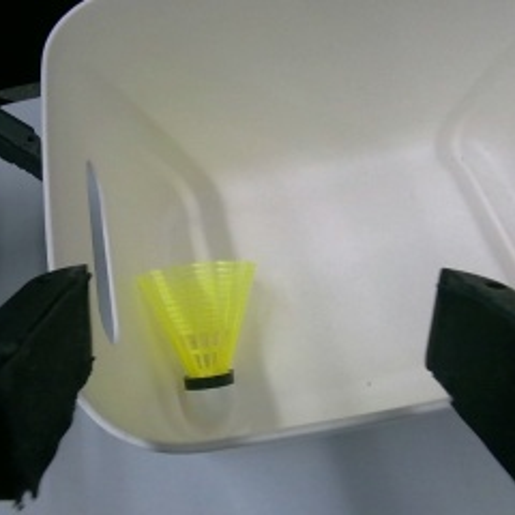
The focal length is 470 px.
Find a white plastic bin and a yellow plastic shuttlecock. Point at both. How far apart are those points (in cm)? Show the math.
White plastic bin: pixel (361, 144), depth ~ 31.4 cm
Yellow plastic shuttlecock: pixel (196, 292), depth ~ 23.9 cm
Gap in the image plane ~ 14.3 cm
Depth gap = 31.4 - 23.9 = 7.5 cm
Total distance = sqrt(gap in the image plane**2 + depth gap**2) = sqrt(14.3**2 + 7.5**2) = 16.1 cm
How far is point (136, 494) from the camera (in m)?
0.246
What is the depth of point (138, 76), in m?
0.229
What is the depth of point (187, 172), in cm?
30.2
